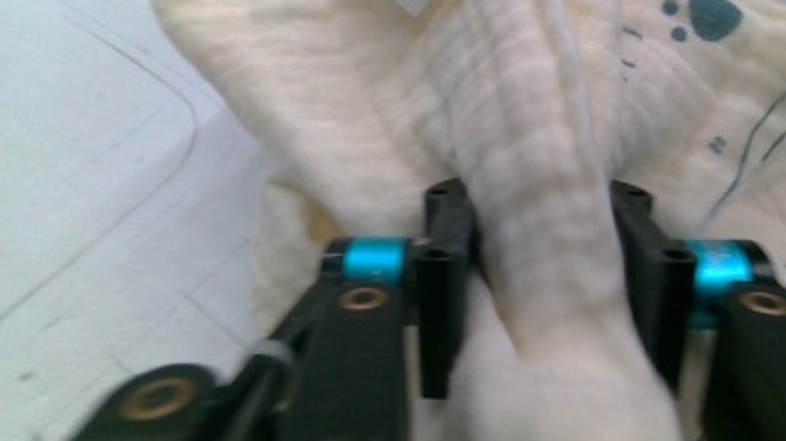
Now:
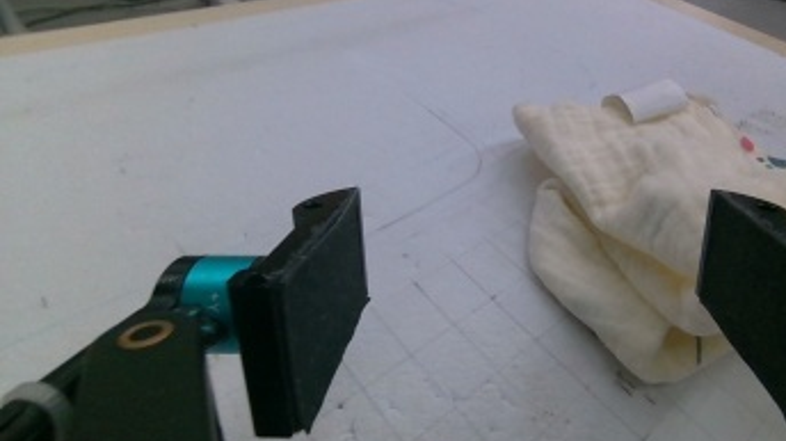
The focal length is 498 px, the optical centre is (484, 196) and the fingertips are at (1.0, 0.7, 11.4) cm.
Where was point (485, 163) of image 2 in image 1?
[204, 132]
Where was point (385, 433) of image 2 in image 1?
out of view
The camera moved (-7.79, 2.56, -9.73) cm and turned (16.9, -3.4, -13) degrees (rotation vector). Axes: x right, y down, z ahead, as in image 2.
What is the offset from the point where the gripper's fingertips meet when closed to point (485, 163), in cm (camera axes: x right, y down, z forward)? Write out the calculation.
Same point in image 1: (204, 132)
Lens distortion: small
Without the rotation = (204, 132) rotated by (-16.9, 3.4, 13) degrees = (249, 222)
Shift in x = 249 - 485 = -236 px
Pixels from centre = 249 - 484 = -235 px
Depth = (focal length * move right - pixels from centre * move ahead) / shift = (498 * (-7.79) - (-235) * (-9.73)) / (-236) = (-3879.42 - 2286.55) / (-236) = -6165.97 / (-236) = 26.1 cm
Right of the camera = (x - centre x) * depth / focal length = (485 - 484) * 26.1 / 498 = 0.1 cm
Down from the camera = (y - centre y) * depth / focal length = (163 - 196) * 26.1 / 498 = -1.7 cm
Offset = (right, down, depth) - fingertips = (0.1, -1.7, 26.1) - (1.0, 0.7, 11.4) = (-0.9, -2.4, 14.7) cm
Between the fingers? no
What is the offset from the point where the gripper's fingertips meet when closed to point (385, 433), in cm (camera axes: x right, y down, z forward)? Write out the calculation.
Same point in image 1: out of view, so can't triangulate
Depth by eye ≈ 15.1 cm
Right of the camera = (x - centre x) * depth / focal length = (385 - 484) * 15.1 / 498 = -3.0 cm
Down from the camera = (y - centre y) * depth / focal length = (433 - 196) * 15.1 / 498 = 7.2 cm
Offset = (right, down, depth) - fingertips = (-3.0, 7.2, 15.1) - (1.0, 0.7, 11.4) = (-4.0, 6.5, 3.7) cm
Between the fingers? no
